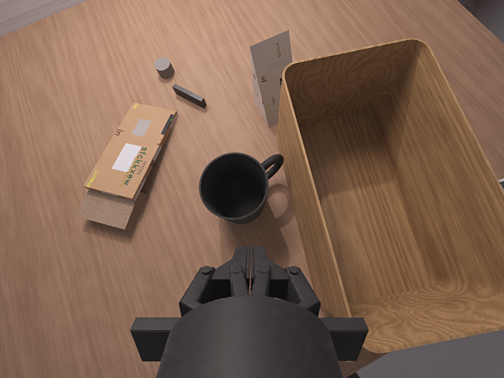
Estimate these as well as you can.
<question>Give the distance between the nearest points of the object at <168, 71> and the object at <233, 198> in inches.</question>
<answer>9</answer>
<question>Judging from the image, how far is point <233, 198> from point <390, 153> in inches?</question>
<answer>9</answer>
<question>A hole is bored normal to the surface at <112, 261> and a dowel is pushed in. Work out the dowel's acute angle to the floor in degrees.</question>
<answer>90</answer>
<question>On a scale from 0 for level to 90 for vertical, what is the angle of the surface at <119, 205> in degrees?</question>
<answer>0</answer>
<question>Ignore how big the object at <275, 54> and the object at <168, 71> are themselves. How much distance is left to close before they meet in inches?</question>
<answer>6</answer>
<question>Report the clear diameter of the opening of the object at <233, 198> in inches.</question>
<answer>3</answer>
